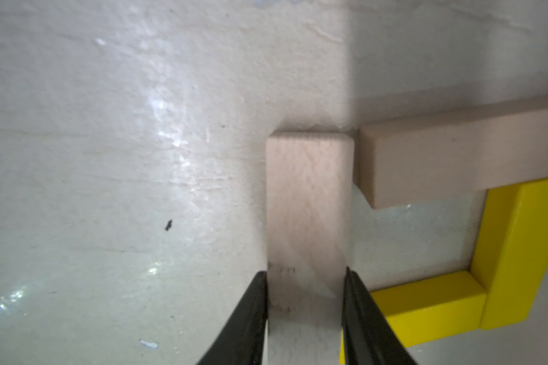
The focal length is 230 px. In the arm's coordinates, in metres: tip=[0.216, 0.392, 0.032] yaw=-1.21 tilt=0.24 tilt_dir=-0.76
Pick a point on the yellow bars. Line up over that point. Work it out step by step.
Yellow bars: at (526, 240)
Spot straight below the gripper: (307, 290)
Error right in the picture ≈ 0.105 m
Error up in the picture ≈ 0.011 m
Picture right, in the arm's axes = (cos(yaw), sin(yaw)) = (cos(-1.21), sin(-1.21)) = (0.353, -0.936)
Picture up, in the arm's axes = (-sin(yaw), cos(yaw)) = (0.936, 0.353)
Move = error right × picture right + error up × picture up = 0.105 × (0.353, -0.936) + 0.011 × (0.936, 0.353) = (0.047, -0.094) m
Target = tip + move = (0.216, 0.392) + (0.047, -0.094) = (0.263, 0.298) m
Distance to move = √(0.047² + (-0.094)²) = 0.105 m
Lined up before moving (within 0.02 m)? 0.105 ≥ 0.02, so no
